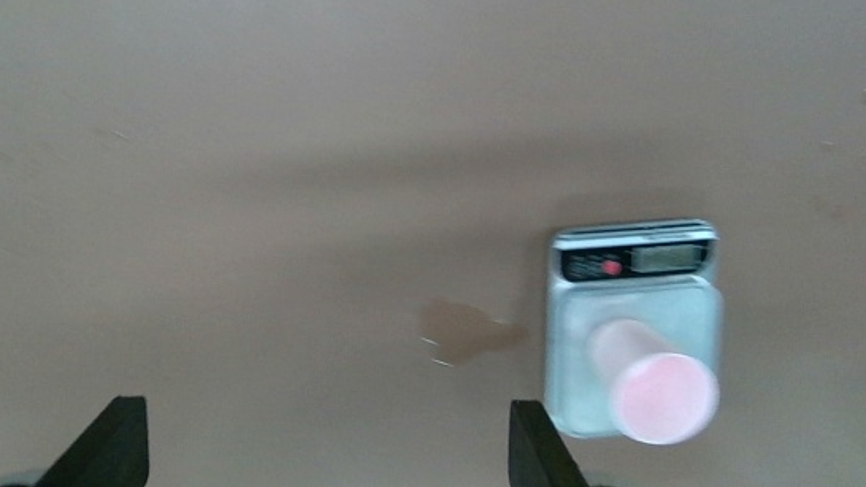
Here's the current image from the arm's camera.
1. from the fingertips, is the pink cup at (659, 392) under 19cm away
No.
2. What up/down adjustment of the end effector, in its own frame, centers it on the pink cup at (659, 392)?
11.8cm down.
